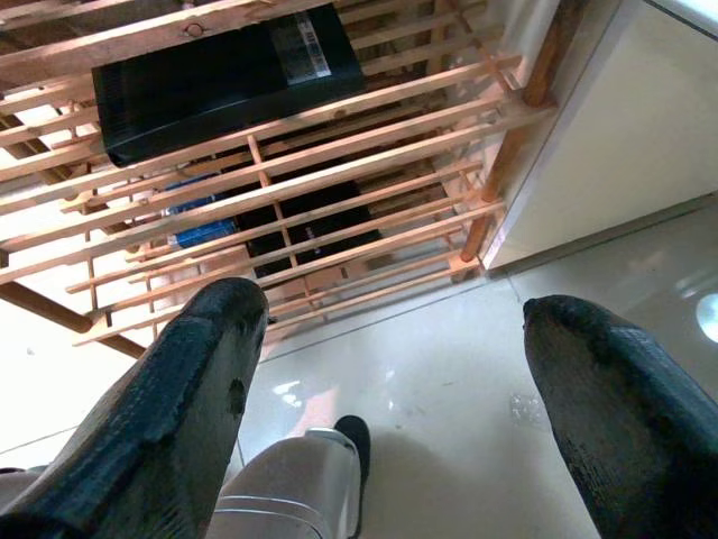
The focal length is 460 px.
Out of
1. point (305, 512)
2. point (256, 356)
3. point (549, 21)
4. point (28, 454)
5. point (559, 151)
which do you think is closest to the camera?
point (256, 356)

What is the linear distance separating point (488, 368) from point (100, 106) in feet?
2.194

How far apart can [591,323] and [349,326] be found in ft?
2.460

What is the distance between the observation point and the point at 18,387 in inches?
31.72

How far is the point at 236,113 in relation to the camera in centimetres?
40.4

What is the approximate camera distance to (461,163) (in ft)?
2.081

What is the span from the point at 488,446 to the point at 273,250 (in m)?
0.467

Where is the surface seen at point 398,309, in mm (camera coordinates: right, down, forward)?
(70, 81, 822)

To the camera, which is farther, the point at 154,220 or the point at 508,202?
the point at 508,202

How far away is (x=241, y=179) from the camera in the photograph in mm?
393

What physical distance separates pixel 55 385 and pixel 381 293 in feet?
1.984

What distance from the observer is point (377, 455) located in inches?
29.19

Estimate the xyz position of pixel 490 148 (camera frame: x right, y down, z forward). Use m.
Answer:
(0.161, -0.143, 0.560)

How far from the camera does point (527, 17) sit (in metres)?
0.402

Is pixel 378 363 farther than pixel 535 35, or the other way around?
pixel 378 363

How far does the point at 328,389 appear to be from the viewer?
781mm

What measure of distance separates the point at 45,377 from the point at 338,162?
72.3cm

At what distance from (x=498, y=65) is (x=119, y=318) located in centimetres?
55.2

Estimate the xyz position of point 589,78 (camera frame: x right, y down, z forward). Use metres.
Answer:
(0.207, -0.168, 0.407)

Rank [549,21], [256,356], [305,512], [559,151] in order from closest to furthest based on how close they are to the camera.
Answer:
1. [256,356]
2. [305,512]
3. [549,21]
4. [559,151]

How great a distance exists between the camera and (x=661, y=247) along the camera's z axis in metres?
0.847

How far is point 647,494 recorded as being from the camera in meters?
0.063

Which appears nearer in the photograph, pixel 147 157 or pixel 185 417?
pixel 185 417
